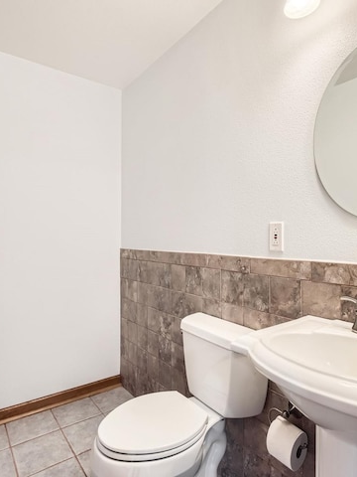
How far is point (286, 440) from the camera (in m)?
1.037
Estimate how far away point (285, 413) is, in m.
1.129
